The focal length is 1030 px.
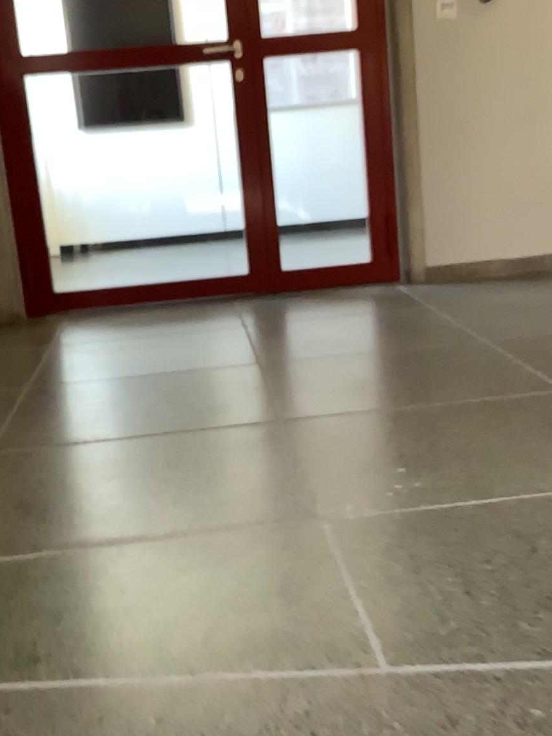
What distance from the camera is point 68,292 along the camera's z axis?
4.48 m

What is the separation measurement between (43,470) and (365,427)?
74 cm

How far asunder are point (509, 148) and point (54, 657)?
357 cm

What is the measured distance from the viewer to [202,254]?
15.3 ft

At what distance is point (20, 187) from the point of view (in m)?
4.35

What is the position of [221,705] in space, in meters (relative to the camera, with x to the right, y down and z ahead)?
(-0.07, 0.43, 1.33)

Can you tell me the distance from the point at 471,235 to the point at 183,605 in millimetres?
3245

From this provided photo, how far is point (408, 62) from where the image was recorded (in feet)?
14.3

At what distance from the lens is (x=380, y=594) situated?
1596 millimetres

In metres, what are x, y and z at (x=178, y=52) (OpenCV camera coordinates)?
(-0.42, -1.35, 4.38)

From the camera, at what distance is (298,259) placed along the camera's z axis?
479 cm

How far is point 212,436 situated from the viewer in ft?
8.10

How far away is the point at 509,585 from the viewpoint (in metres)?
1.58

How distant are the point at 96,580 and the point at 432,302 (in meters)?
2.44

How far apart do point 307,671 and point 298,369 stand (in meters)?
1.69

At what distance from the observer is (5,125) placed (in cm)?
430

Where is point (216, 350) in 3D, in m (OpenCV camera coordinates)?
(-0.20, -0.06, 3.41)
